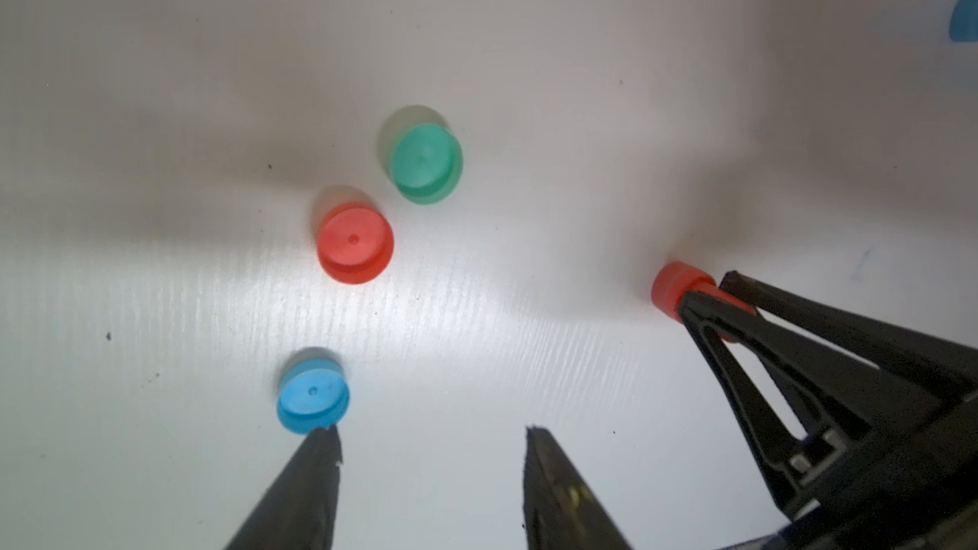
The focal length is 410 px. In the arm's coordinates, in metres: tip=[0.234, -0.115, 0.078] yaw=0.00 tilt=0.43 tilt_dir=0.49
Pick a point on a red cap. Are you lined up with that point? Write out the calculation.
Red cap: pixel (354, 243)
Where the gripper would land: (363, 312)
Gap right in the image ~ -0.003 m
Gap up in the image ~ 0.028 m
Image right, in the arm's axes = (cos(yaw), sin(yaw)) = (cos(0.00), sin(0.00)) = (1.000, 0.000)
Image up, in the arm's axes = (-sin(yaw), cos(yaw)) = (0.000, 1.000)
Move = gap right * image right + gap up * image up = -0.003 * (1.000, 0.000) + 0.028 * (0.000, 1.000) = (-0.003, 0.028) m
Target = tip + move = (0.234, -0.115) + (-0.003, 0.028) = (0.231, -0.087) m
Length of the move = sqrt((-0.003)**2 + 0.028**2) = 0.028 m
Lined up (within 0.02 m)? 0.028 >= 0.02, so no
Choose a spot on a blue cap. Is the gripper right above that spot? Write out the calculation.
Blue cap: pixel (314, 399)
Where the gripper would land: (363, 312)
Gap right in the image ~ -0.021 m
Gap up in the image ~ -0.029 m
Image right, in the arm's axes = (cos(yaw), sin(yaw)) = (cos(0.00), sin(0.00)) = (1.000, 0.000)
Image up, in the arm's axes = (-sin(yaw), cos(yaw)) = (0.000, 1.000)
Move = gap right * image right + gap up * image up = -0.021 * (1.000, 0.000) + (-0.029) * (0.000, 1.000) = (-0.021, -0.029) m
Target = tip + move = (0.234, -0.115) + (-0.021, -0.029) = (0.213, -0.144) m
Length of the move = sqrt((-0.021)**2 + (-0.029)**2) = 0.036 m
Lined up (within 0.02 m)? 0.036 >= 0.02, so no
